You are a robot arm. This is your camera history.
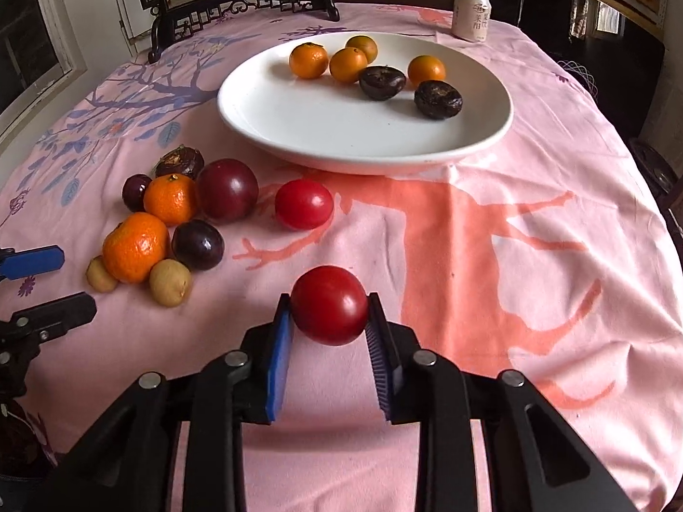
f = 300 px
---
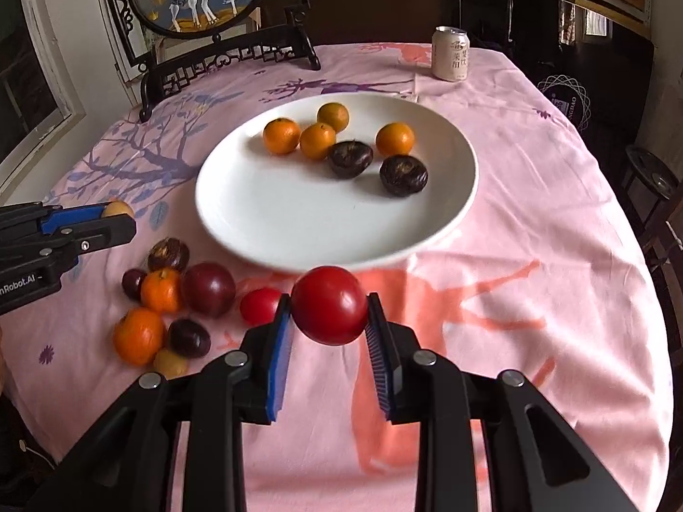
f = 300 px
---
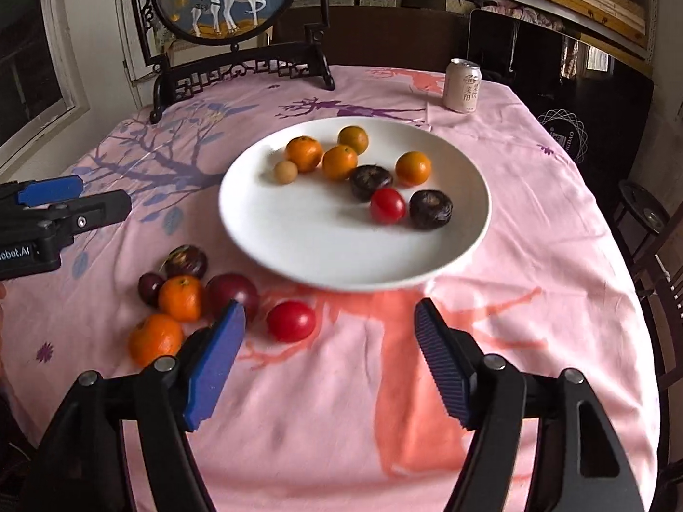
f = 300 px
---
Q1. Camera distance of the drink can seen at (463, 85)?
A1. about 0.422m

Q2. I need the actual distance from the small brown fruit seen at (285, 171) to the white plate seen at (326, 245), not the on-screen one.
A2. about 0.097m

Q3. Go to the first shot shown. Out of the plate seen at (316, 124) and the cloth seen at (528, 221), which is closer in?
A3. the cloth

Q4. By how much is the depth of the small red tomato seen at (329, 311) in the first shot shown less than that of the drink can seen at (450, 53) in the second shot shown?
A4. 0.287m

